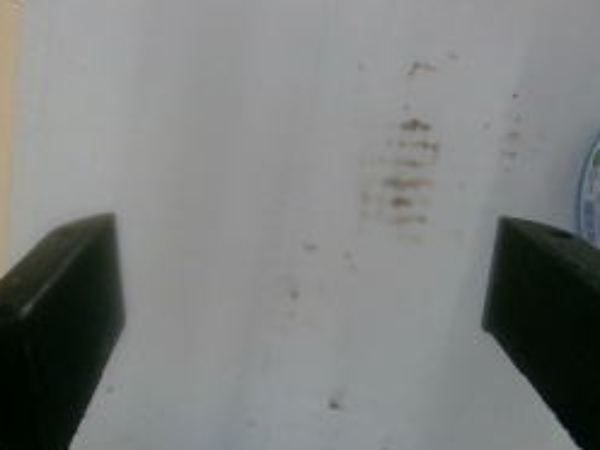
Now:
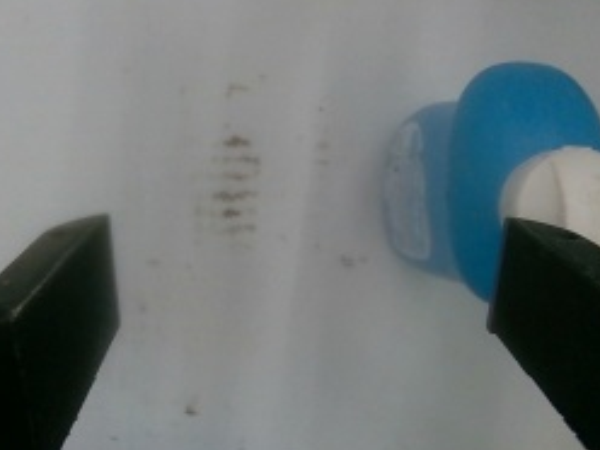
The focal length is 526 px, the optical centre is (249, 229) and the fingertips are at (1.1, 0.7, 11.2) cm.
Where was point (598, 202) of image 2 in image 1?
out of view
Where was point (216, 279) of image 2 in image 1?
[377, 271]
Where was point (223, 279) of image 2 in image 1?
[385, 271]
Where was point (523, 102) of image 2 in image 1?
out of view
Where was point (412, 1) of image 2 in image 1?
out of view
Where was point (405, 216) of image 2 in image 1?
out of view
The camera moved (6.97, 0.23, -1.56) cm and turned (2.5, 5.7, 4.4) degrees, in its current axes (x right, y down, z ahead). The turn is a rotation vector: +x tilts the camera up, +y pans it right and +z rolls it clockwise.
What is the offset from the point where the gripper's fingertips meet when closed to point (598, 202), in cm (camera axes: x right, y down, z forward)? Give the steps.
Same point in image 1: out of view, so can't triangulate
Depth ≈ 13.2 cm
Right of the camera = (x − centre x) × depth ÷ focal length = (598 − 249) × 13.2 ÷ 526 = 8.8 cm
Down from the camera = (y − centre y) × depth ÷ focal length = (202 − 229) × 13.2 ÷ 526 = -0.7 cm
From the fingertips = (right, down, depth) − fingertips = (8.8, -0.7, 13.2) − (1.1, 0.7, 11.2) = (7.7, -1.4, 2.0) cm
If I closed now, would that point be between the fingertips? no
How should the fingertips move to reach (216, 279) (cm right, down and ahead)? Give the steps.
Same point in image 1: (377, 271)
Lens distortion: small
Corrected for the turn = (377, 271) rotated by (-2.5, -5.7, -4.4) degrees = (327, 285)
Parallax in x = 327 − 216 = 111 px
Pixels from centre = 327 − 249 = 78 px
Depth = (focal length × move right − pixels from centre × move ahead) ÷ parallax = (526 × 6.97 − 78 × (-1.56)) ÷ 111 = (3666.22 − (-121.68)) ÷ 111 = 3787.9 ÷ 111 = 34.1 cm
Right of the camera = (x − centre x) × depth ÷ focal length = (216 − 249) × 34.1 ÷ 526 = -2.1 cm
Down from the camera = (y − centre y) × depth ÷ focal length = (279 − 229) × 34.1 ÷ 526 = 3.2 cm
From the fingertips = (right, down, depth) − fingertips = (-2.1, 3.2, 34.1) − (1.1, 0.7, 11.2) = (-3.2, 2.5, 22.9) cm
If I closed now, would that point be between the fingertips? no
